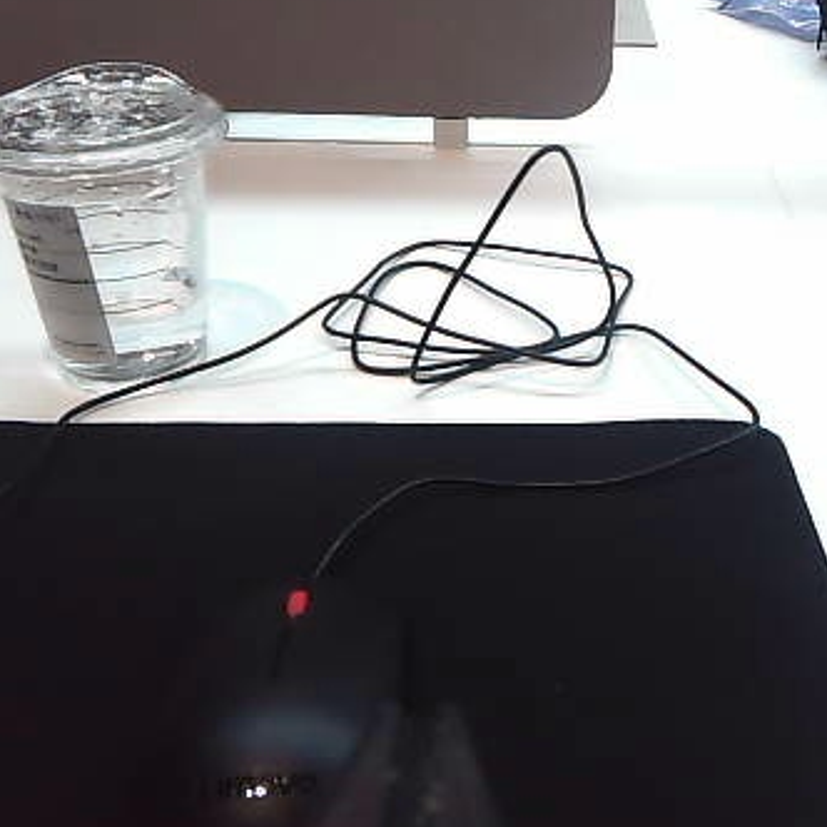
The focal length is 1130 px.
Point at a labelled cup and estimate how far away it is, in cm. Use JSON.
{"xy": [100, 220], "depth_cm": 42.0}
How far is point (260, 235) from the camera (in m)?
0.604
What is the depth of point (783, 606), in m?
0.345
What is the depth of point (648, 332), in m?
0.515
